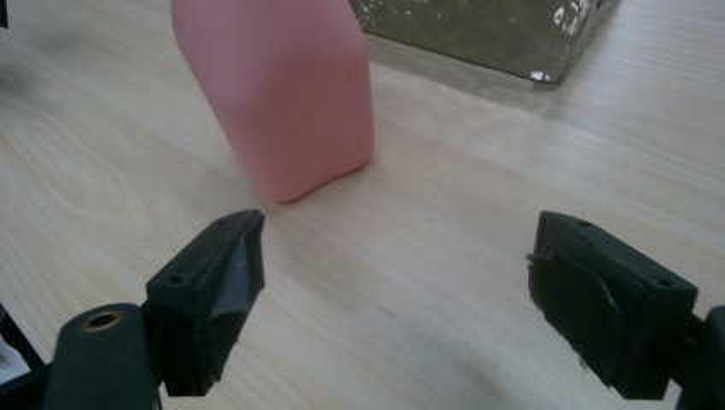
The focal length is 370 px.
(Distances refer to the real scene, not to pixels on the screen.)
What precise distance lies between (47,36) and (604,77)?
447mm

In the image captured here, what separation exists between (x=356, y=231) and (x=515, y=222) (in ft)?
0.24

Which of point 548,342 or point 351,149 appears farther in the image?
point 351,149

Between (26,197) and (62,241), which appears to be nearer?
(62,241)

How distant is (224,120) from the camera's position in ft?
0.48

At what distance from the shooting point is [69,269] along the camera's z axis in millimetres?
178

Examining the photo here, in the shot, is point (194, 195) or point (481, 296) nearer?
point (481, 296)

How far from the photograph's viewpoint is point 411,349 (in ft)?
0.45

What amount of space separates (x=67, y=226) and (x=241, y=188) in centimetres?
9.4

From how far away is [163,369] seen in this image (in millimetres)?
67

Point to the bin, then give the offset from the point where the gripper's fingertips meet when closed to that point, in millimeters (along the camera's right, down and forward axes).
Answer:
(513, 33), offset (77, -105, 94)

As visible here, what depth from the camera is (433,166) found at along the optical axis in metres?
0.19

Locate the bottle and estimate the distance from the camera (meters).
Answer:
(282,94), 0.139 meters

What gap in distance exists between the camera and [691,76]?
0.22 meters

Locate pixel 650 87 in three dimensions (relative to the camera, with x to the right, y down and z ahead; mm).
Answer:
(168, -69, 214)

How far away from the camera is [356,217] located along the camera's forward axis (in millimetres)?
178

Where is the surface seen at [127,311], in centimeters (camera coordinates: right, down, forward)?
(-4.0, 1.8, 6.3)

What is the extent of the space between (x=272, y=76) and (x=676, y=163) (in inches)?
7.60

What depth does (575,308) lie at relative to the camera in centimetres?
8.1
